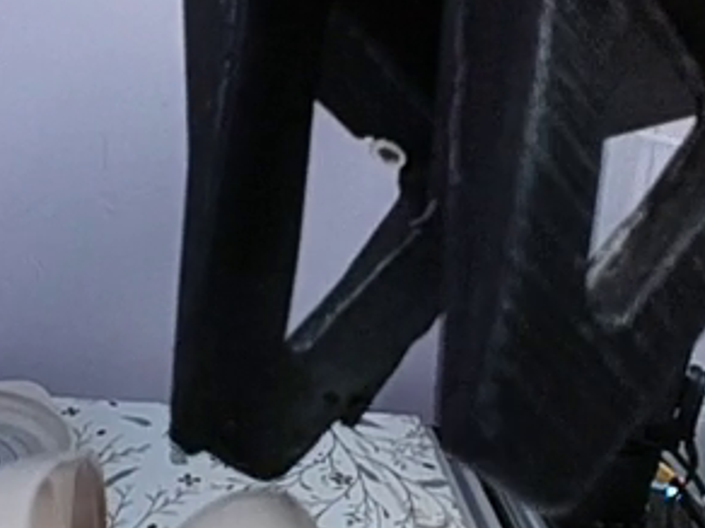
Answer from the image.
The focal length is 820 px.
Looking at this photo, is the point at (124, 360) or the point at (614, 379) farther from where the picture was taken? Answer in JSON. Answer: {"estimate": "point at (124, 360)"}
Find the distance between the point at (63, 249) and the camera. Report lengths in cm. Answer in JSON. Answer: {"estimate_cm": 64}
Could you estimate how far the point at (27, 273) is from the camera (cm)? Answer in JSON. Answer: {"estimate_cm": 64}
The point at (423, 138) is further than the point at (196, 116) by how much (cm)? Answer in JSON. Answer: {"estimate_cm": 3}
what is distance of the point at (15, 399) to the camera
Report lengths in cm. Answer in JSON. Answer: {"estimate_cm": 55}
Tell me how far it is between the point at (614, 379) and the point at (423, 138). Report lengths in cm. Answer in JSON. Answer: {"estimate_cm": 7}
